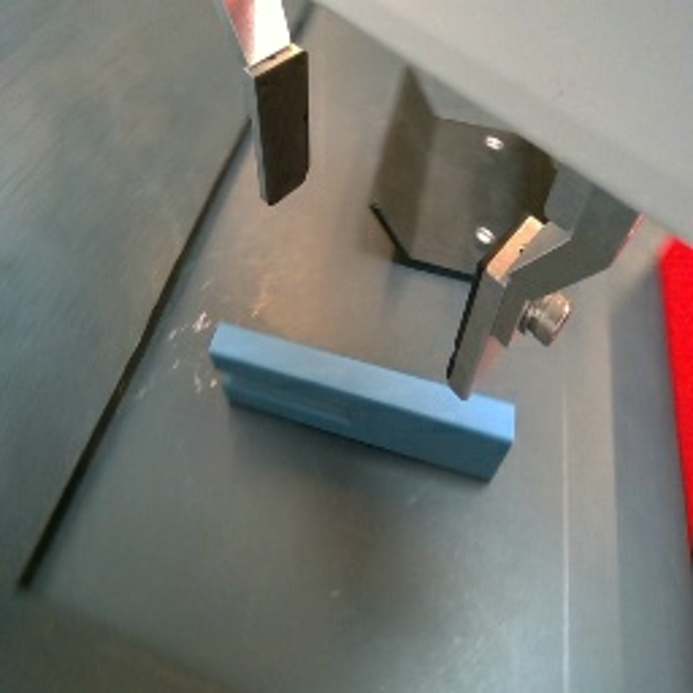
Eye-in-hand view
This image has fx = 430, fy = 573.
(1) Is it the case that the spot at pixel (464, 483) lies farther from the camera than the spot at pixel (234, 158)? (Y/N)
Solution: N.
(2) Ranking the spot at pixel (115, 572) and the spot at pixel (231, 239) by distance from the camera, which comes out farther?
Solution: Checking the spot at pixel (115, 572) against the spot at pixel (231, 239), the farther from the camera turns out to be the spot at pixel (231, 239).
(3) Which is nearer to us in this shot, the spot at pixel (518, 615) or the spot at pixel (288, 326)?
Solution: Of the spot at pixel (518, 615) and the spot at pixel (288, 326), the shallower in depth is the spot at pixel (518, 615).
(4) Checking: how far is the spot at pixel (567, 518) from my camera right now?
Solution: The camera depth at the spot at pixel (567, 518) is 21.4 cm.
